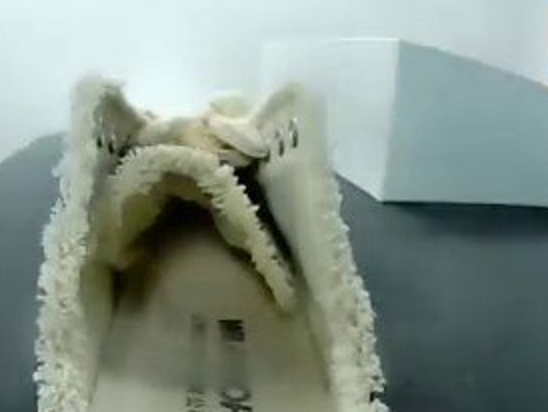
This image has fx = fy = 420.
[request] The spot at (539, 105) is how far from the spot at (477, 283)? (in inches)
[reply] 10.7 in
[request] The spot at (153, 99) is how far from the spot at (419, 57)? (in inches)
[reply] 45.4 in
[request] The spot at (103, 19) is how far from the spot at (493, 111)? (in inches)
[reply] 48.5 in
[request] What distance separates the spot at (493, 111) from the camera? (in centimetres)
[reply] 36.9 cm
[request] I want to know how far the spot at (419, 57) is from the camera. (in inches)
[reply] 12.9 in
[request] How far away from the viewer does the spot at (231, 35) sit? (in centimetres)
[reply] 132.2 cm
